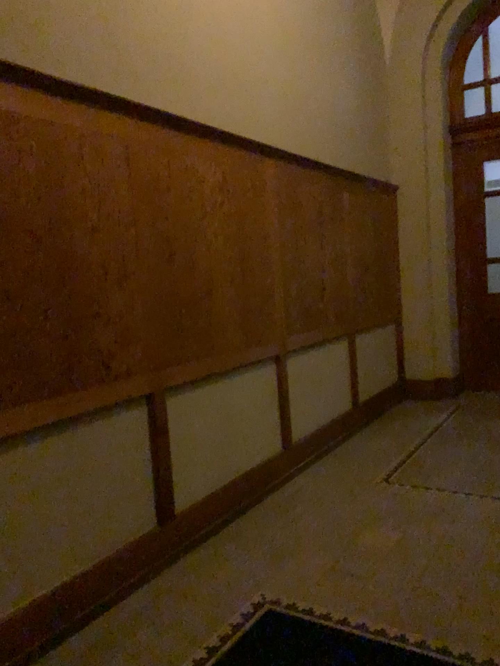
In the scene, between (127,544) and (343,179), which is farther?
(343,179)

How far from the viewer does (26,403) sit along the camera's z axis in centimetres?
215

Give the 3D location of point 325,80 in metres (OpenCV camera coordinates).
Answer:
(0.64, -2.04, 4.64)

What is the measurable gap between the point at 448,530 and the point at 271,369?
1.44m

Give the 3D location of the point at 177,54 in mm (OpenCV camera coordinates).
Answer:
(-383, -1446, 2979)

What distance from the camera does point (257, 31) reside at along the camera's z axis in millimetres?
3715

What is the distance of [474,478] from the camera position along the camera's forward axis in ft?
11.8

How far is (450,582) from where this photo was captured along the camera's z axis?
2.46 m

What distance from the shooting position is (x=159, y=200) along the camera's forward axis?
2.80m

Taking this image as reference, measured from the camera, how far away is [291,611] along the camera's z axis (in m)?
2.32

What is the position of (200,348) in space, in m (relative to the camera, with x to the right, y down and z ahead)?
(-0.27, 0.13, 3.08)

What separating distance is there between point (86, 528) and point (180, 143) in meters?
1.95

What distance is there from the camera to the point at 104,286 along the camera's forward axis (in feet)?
8.11

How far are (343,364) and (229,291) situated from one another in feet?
5.85

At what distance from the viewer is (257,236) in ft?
11.8

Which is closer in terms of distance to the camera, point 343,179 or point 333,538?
point 333,538

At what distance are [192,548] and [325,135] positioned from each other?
3.32 m

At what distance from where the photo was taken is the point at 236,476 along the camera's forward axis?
338 cm

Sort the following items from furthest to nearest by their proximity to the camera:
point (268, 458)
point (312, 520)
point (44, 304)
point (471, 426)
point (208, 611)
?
point (471, 426) → point (268, 458) → point (312, 520) → point (208, 611) → point (44, 304)

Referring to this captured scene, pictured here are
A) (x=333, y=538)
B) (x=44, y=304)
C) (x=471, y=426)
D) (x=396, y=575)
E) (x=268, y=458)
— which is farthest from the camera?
(x=471, y=426)

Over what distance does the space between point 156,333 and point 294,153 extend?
77.7 inches

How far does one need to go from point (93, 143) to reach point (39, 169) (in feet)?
1.11

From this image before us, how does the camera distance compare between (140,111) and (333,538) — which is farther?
(333,538)
